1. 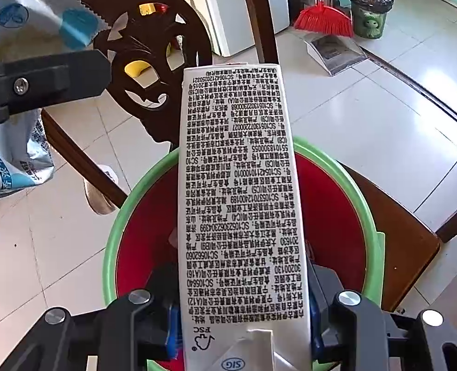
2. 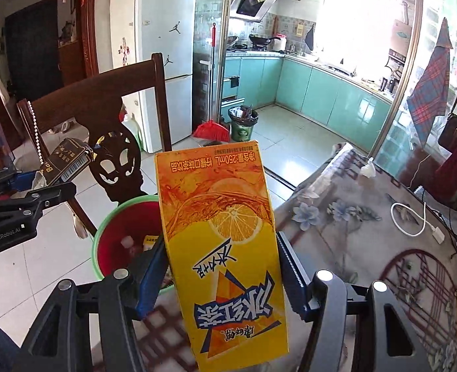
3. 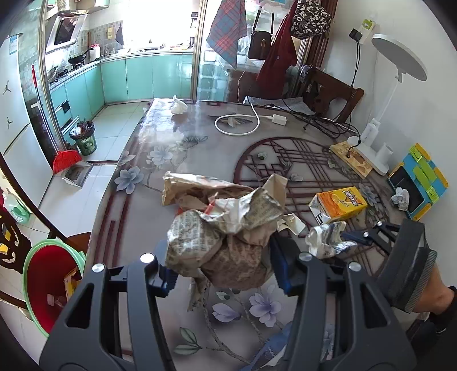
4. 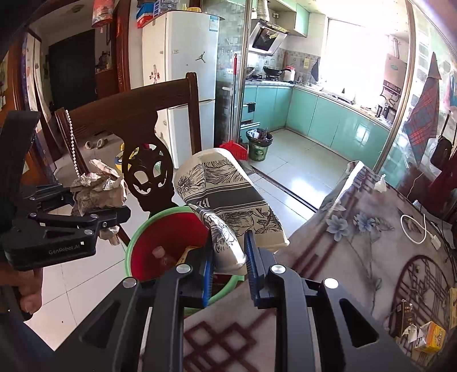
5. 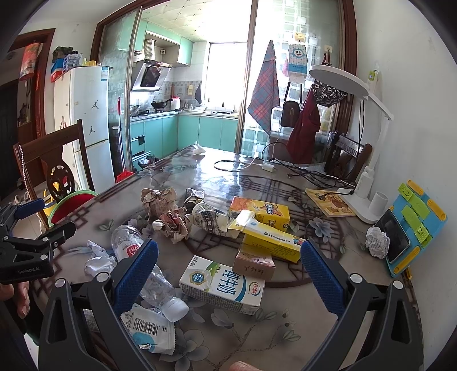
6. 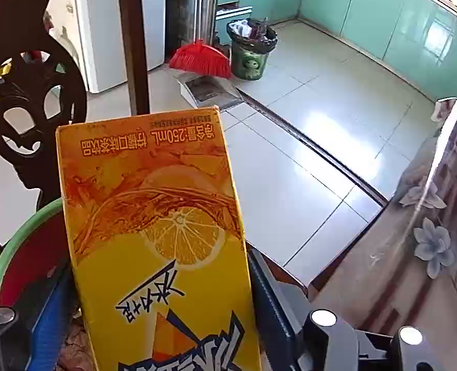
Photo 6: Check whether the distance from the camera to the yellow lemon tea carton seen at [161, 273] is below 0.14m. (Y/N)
Y
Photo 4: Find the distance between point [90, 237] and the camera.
I'd say 0.092m.
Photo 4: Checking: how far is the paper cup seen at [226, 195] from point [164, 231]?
Looks like 0.354m.
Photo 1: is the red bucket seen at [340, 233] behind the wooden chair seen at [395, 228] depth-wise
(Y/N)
N
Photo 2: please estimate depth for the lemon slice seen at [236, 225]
The depth is 0.099m.
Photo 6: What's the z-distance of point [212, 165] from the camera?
Maybe 0.104m.
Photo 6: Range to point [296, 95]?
Point [296, 95] sits about 1.710m away.
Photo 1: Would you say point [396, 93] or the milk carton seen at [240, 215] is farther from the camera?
Looks like point [396, 93].
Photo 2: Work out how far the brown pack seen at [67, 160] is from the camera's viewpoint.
It's about 0.146m away.
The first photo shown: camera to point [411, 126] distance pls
Its depth is about 1.008m.
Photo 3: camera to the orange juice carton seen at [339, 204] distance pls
It's about 0.277m away.
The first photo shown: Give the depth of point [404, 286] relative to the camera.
Around 0.373m.
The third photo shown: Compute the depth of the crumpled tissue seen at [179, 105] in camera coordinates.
Roughly 0.472m from the viewpoint.
